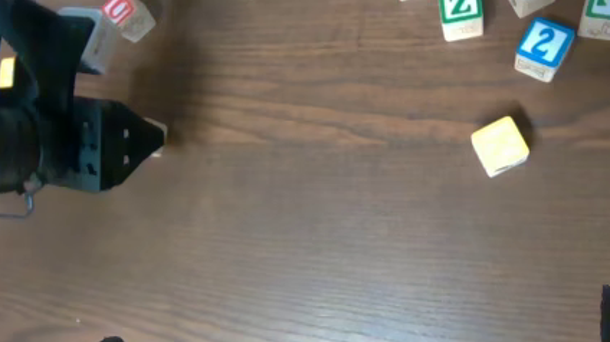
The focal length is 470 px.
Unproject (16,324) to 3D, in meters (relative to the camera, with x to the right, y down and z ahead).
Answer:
(-0.284, 0.153, 0.484)

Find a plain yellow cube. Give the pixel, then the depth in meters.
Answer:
[499, 142], 0.313 meters

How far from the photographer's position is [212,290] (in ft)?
1.35

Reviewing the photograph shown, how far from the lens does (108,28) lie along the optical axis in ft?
1.19

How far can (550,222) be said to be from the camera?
319mm

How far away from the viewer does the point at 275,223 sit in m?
0.40

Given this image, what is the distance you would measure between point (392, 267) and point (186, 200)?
197mm

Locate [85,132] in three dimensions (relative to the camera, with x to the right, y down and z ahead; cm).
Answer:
(-15.3, -2.6, 34.7)

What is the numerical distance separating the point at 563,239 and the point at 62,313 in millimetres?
451

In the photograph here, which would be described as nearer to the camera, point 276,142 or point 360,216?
point 360,216

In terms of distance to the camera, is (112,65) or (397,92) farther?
(112,65)

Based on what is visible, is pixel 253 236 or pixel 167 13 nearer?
pixel 253 236

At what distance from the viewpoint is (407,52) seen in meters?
0.38

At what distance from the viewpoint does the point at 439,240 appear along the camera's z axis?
346mm

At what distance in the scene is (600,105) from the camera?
0.32 meters

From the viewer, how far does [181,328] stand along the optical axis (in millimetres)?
416

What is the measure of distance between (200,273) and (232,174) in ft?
0.30

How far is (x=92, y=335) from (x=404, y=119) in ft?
1.14
